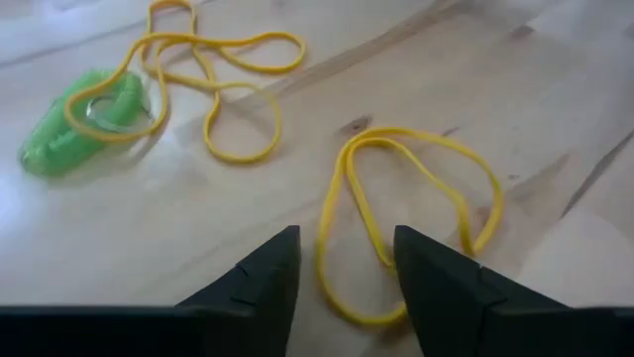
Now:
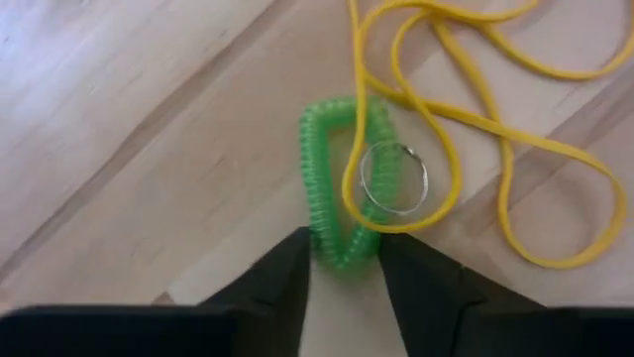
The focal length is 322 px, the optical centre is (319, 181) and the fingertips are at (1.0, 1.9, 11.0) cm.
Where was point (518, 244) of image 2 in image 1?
[211, 144]
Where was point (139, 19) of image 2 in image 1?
out of view
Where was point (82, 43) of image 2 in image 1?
out of view
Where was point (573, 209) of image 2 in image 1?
[258, 130]
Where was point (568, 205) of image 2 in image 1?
[255, 128]
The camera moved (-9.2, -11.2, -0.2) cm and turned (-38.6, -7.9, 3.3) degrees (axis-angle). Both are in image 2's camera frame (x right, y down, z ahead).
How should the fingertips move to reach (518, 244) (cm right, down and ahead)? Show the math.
Same point in image 1: (211, 144)
Lens distortion: small
Without the rotation = (211, 144) rotated by (38.6, 7.9, -3.3) degrees = (218, -124)
Disparity in y = -124 − 244 = -368 px
Pixels from centre = -124 − 181 = -305 px
Depth = (focal length × move down − pixels from centre × move ahead) / disparity = (322 × (-11.2) − (-305) × (-0.2)) / (-368) = (-3606.4 − 61) / (-368) = -3667.4 / (-368) = 10.0 cm
Right of the camera = (x − centre x) × depth / focal length = (518 − 319) × 10.0 / 322 = 6.2 cm
Down from the camera = (y − centre y) × depth / focal length = (244 − 181) × 10.0 / 322 = 2.0 cm
From the fingertips = (right, down, depth) − fingertips = (6.2, 2.0, 10.0) − (1.0, 1.9, 11.0) = (5.2, 0.1, -1.0) cm
Between the fingers? no
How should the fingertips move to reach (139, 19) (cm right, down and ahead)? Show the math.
Same point in image 1: out of view, so can't triangulate
Depth by eye ≈ 11.0 cm
Right of the camera ≈ -6.3 cm
Down from the camera ≈ -5.6 cm
From the fingertips = (right, down, depth) − fingertips = (-6.3, -5.6, 11.0) − (1.0, 1.9, 11.0) = (-7.3, -7.5, 0.0) cm
Between the fingers? no
